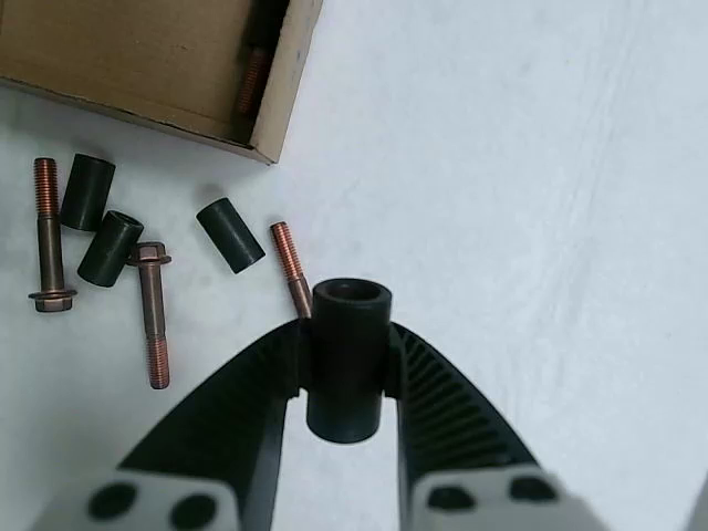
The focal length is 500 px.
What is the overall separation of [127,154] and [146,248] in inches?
1.91

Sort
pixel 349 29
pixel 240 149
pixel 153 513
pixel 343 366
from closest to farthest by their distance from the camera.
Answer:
pixel 153 513 < pixel 343 366 < pixel 240 149 < pixel 349 29

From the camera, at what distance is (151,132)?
0.800ft

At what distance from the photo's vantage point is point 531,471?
0.270ft

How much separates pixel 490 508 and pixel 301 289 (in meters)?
0.181

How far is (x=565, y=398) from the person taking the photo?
0.861 ft

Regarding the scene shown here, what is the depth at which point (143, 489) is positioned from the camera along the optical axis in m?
0.076

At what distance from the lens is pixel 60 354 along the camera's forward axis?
25.7 cm

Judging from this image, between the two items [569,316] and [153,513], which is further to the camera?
[569,316]

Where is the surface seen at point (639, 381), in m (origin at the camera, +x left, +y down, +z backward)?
(-0.144, 0.060, -0.261)

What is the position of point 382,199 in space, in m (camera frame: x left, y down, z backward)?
(-0.009, -0.033, -0.249)

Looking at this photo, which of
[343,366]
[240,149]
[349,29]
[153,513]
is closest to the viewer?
[153,513]

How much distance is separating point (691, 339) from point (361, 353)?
214 millimetres

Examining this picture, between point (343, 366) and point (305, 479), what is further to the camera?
point (305, 479)

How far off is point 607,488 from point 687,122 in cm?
19.3

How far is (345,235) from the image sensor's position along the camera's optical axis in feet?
0.824

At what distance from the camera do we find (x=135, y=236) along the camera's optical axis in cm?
24.1

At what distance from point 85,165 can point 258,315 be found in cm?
10.6

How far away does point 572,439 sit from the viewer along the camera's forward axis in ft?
0.870

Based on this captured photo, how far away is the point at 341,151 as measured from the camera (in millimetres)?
246

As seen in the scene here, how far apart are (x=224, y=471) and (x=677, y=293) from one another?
0.253 m

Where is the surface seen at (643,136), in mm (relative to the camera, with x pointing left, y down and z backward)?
(-137, -64, -246)

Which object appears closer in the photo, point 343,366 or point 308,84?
point 343,366
